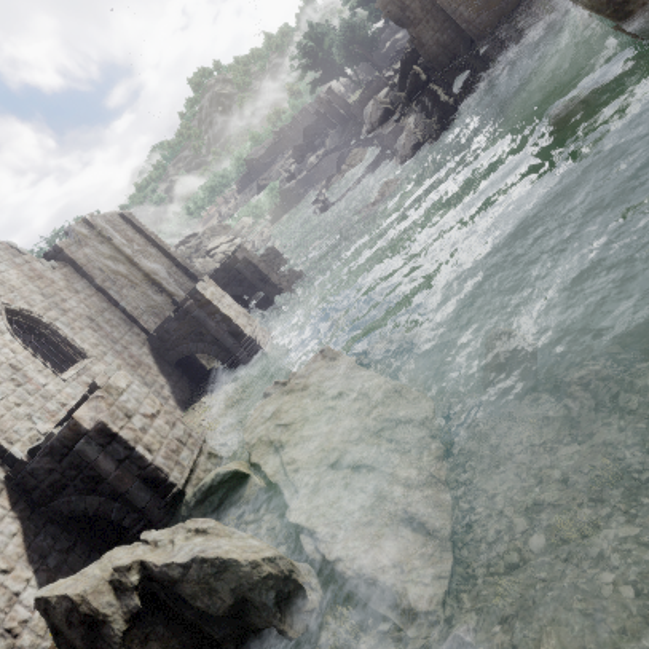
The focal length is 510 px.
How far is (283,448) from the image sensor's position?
10.8 metres

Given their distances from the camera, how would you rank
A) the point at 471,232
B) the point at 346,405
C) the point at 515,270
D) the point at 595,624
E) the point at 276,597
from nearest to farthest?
the point at 595,624
the point at 276,597
the point at 346,405
the point at 515,270
the point at 471,232

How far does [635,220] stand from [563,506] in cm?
633

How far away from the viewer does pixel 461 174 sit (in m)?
21.6

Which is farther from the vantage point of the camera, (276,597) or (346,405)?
(346,405)

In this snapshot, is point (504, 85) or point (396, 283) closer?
point (396, 283)

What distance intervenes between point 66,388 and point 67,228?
11107mm

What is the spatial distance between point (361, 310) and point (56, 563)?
10683 millimetres

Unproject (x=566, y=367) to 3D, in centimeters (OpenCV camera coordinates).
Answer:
(364, 59, 825)

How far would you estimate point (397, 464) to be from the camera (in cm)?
835

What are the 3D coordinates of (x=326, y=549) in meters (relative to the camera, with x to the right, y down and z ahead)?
(-0.02, 3.10, 7.64)

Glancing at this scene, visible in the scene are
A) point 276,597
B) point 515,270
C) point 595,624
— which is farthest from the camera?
point 515,270

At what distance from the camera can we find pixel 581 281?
32.1ft

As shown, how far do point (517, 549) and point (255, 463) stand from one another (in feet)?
19.8

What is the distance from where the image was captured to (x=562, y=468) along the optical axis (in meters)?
6.86

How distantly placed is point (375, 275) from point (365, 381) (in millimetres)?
9397

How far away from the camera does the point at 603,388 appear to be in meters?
7.24

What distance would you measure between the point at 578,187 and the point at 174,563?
1203 cm

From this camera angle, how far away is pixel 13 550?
10840mm

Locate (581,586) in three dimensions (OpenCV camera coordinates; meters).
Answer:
(2.48, 2.51, 5.60)

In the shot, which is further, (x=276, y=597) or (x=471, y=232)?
(x=471, y=232)

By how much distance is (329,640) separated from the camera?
6893 millimetres

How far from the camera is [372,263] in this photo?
2092 centimetres
